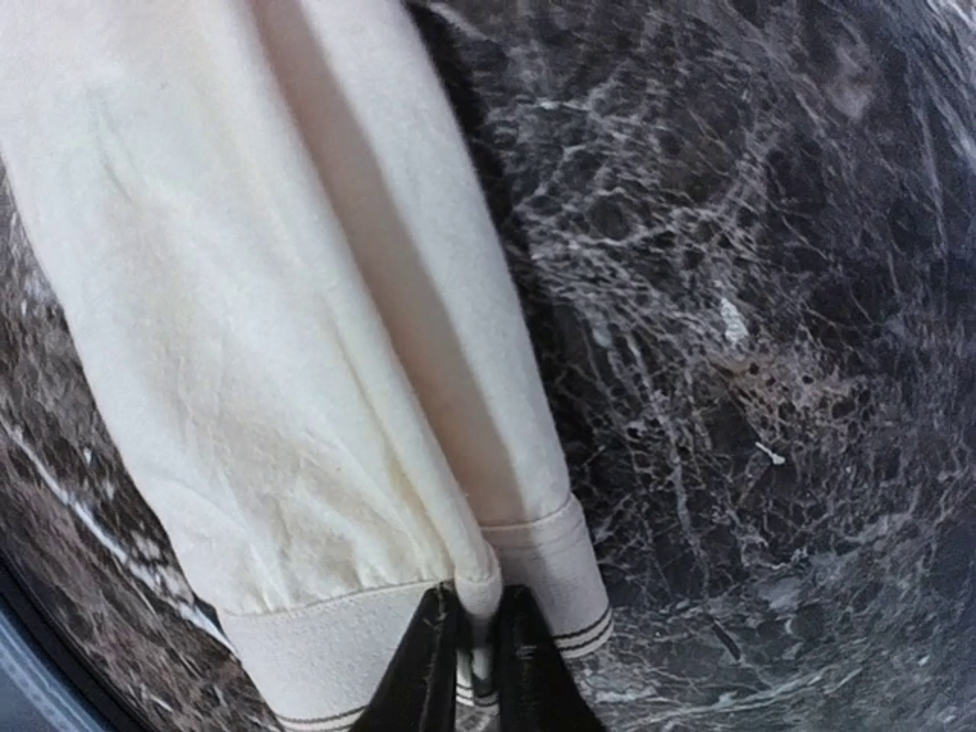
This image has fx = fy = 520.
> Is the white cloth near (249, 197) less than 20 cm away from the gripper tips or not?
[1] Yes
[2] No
1
